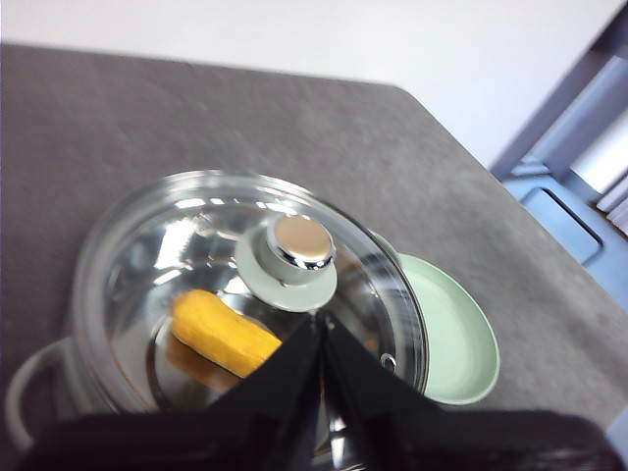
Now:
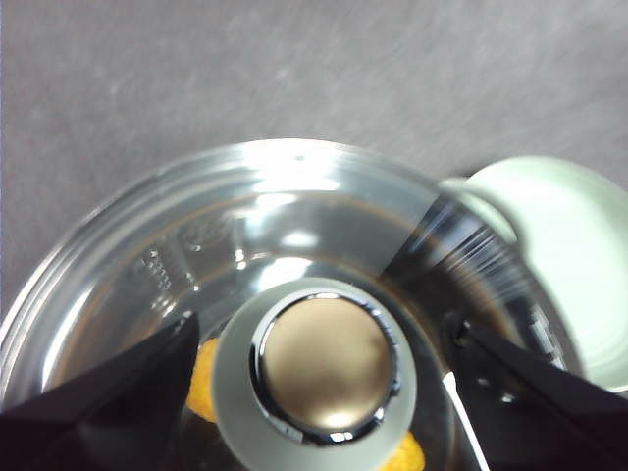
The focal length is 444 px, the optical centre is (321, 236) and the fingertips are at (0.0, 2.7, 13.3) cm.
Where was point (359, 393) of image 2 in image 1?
[315, 249]
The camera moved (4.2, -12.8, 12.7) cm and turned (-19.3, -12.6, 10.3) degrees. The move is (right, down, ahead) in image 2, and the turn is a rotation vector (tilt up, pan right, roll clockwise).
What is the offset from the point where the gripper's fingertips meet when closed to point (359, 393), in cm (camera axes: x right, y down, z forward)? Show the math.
Match in image 1: (315, 249)
Lens distortion: small
Without the rotation = (315, 249) rotated by (19.3, 12.6, -10.3) degrees = (405, 85)
Shift in y = 85 - 393 = -308 px
Pixels from centre = 85 - 236 = -151 px
Depth = (focal length × move down - pixels from centre × move ahead) / shift = (444 × (-12.8) - (-151) × 12.7) / (-308) = (-5683.2 - (-1917.7)) / (-308) = -3765.5 / (-308) = 12.2 cm
Right of the camera = (x - centre x) × depth / focal length = (359 - 321) × 12.2 / 444 = 1.0 cm
Down from the camera = (y - centre y) × depth / focal length = (393 - 236) × 12.2 / 444 = 4.3 cm
From the fingertips = (right, down, depth) - fingertips = (1.0, 4.3, 12.2) - (0.0, 2.7, 13.3) = (1.0, 1.6, -1.1) cm
Between the fingers? maybe
